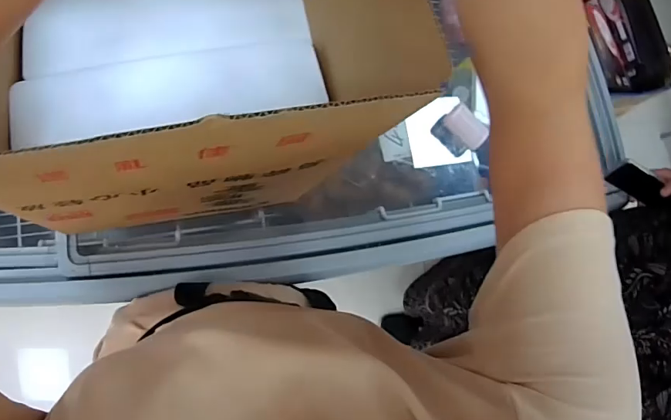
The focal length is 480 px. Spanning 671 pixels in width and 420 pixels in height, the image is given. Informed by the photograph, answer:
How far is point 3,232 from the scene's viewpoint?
2.256ft

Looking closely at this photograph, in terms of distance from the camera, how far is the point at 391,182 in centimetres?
82.8

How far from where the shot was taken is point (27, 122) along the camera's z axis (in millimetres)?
338

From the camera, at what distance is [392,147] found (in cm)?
81.7

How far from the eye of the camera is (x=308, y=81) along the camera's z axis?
1.403 ft

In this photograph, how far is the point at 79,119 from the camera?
1.150 feet

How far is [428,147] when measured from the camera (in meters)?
0.823

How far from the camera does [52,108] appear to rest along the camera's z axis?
347mm
